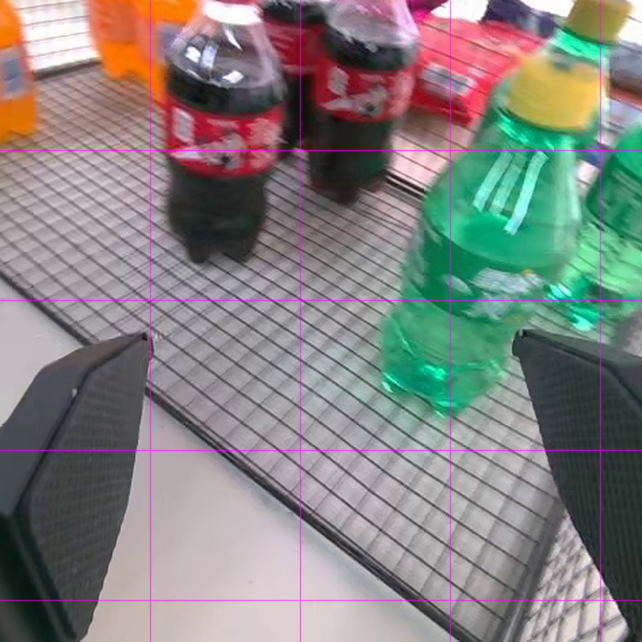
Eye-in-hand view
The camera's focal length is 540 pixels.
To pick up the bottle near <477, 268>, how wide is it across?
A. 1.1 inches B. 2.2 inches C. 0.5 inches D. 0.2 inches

B

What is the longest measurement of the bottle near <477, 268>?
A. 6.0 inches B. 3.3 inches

A

